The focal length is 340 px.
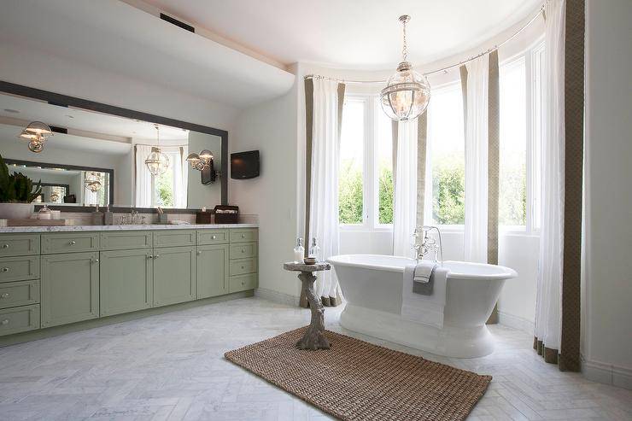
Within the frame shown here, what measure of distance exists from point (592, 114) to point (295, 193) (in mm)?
2884

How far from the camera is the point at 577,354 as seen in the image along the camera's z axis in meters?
2.39

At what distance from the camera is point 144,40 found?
3.03 metres

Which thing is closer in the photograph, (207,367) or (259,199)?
(207,367)

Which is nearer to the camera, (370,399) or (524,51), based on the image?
(370,399)

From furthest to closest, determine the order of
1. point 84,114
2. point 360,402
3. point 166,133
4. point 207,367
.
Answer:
point 166,133 → point 84,114 → point 207,367 → point 360,402

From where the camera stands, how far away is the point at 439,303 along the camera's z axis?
106 inches

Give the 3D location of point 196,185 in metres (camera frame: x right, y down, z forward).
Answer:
(-1.60, -0.33, 4.59)

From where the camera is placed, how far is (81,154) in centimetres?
368

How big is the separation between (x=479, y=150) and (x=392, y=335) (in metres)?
2.04

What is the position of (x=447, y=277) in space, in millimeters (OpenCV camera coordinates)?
(1010, 520, 2656)

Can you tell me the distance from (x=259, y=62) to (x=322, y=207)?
5.86 ft

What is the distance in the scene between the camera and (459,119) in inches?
158

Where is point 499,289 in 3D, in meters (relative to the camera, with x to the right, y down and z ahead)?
(1.41, 0.61, 2.66)

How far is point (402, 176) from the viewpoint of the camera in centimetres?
411

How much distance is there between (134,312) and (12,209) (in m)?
1.44

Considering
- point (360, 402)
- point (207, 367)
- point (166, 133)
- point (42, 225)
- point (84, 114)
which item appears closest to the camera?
point (360, 402)

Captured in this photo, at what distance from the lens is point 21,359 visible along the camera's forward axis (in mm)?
2596

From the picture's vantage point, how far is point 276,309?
158 inches

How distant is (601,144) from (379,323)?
2126 millimetres

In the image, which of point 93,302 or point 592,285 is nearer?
point 592,285

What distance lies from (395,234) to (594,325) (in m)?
2.10

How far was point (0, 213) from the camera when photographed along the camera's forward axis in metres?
3.02
